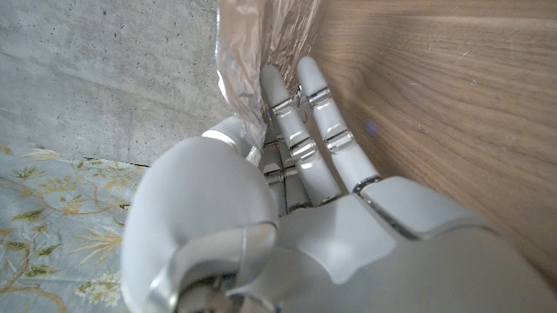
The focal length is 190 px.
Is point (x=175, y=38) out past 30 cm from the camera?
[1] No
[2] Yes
2
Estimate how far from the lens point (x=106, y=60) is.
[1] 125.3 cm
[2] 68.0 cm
2
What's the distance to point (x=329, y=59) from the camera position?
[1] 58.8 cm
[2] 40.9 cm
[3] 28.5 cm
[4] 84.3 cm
2
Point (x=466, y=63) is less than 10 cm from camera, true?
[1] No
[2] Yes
1
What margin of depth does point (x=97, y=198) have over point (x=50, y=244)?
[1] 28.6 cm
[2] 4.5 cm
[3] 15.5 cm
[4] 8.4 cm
3
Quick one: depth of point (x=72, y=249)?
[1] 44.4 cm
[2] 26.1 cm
1
